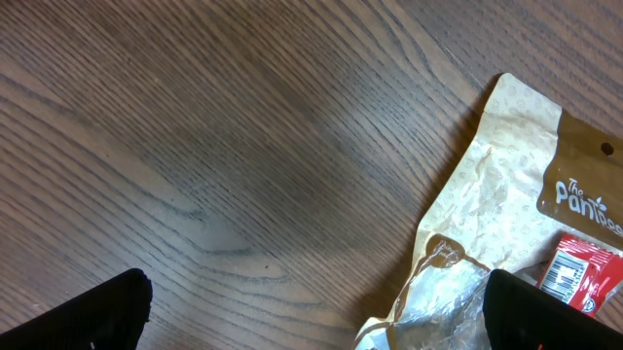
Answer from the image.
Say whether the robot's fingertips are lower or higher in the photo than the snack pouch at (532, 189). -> lower
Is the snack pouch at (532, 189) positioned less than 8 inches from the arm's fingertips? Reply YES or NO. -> YES
